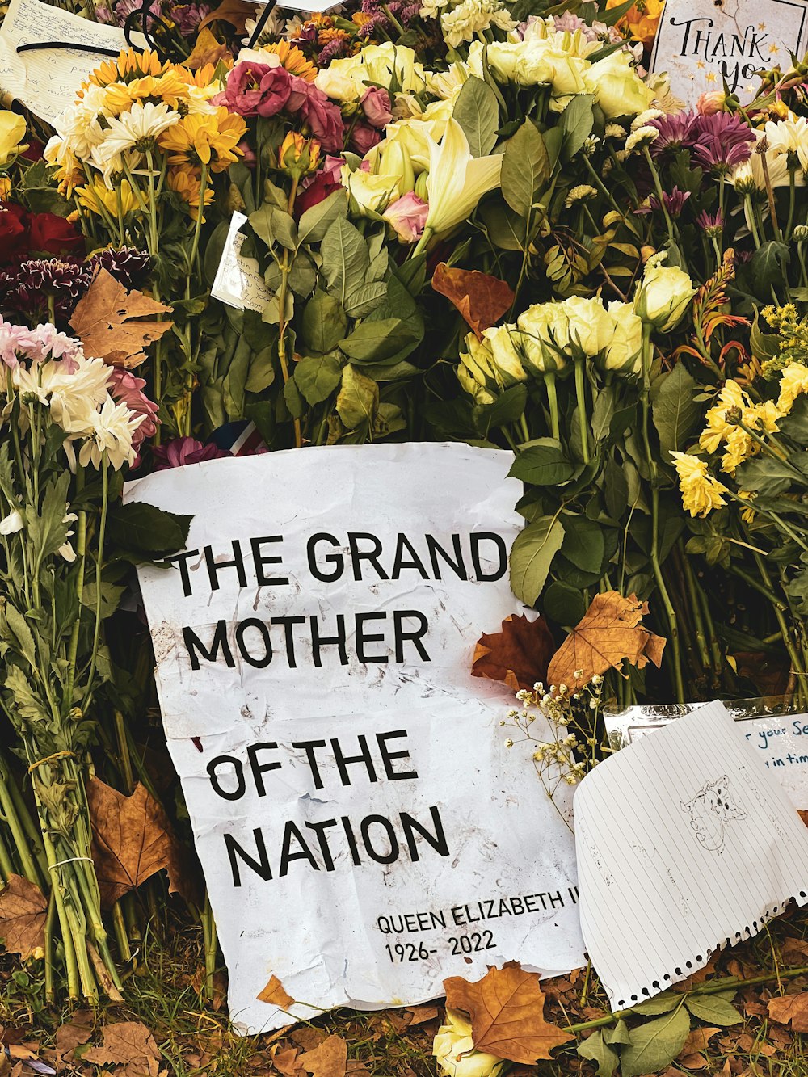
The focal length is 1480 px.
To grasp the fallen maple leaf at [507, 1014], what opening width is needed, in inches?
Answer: 3 in
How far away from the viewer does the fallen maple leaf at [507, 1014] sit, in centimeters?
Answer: 102 cm
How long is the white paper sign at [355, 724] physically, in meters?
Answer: 0.42 m
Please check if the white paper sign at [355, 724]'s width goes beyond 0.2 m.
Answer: yes
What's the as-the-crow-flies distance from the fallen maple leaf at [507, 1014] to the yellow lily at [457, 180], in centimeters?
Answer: 62 cm
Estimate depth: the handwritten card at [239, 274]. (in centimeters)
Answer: 119 cm
